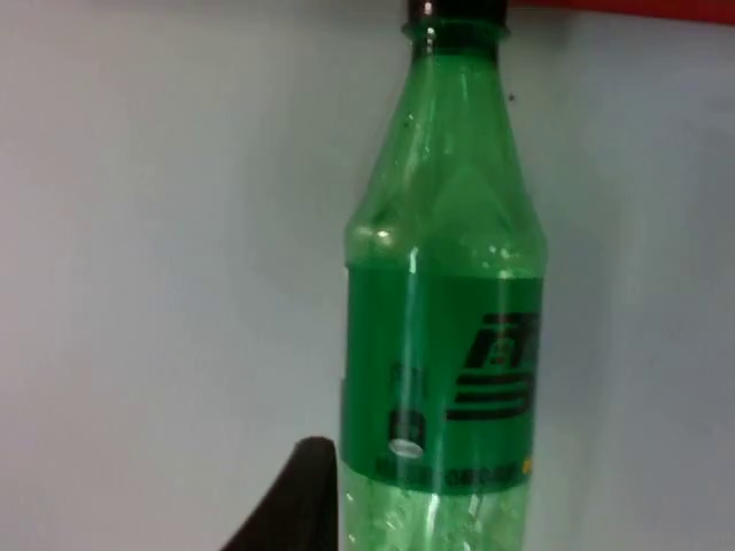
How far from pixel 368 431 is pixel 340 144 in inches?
4.10

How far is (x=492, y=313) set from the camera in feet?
0.637

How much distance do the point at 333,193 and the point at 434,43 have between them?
2.62 inches

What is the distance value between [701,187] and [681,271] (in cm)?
2.9

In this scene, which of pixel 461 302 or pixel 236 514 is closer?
pixel 461 302

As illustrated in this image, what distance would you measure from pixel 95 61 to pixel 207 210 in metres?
0.065

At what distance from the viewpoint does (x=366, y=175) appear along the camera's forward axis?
250 mm

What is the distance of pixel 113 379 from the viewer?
0.263 metres

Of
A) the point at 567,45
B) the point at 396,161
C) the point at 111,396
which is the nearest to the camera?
the point at 396,161

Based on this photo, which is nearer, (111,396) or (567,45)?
(567,45)

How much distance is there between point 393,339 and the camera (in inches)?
7.87

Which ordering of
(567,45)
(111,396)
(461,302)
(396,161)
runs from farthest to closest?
1. (111,396)
2. (567,45)
3. (396,161)
4. (461,302)

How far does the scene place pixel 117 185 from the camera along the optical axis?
256 millimetres

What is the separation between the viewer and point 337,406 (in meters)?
0.259

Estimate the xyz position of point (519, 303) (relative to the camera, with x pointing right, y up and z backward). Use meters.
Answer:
(0.043, -0.002, -0.197)

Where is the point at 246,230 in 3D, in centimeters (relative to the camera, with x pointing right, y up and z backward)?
(-4.4, 2.4, -25.4)

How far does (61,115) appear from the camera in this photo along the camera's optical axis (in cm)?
25.4

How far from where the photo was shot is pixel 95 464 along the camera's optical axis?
0.267 meters

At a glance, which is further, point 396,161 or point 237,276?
point 237,276

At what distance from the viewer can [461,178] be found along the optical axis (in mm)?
200

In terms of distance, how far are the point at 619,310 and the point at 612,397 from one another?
0.032 m

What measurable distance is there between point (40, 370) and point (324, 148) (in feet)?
0.441

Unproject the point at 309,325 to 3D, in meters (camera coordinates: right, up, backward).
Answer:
(-0.021, -0.011, -0.256)
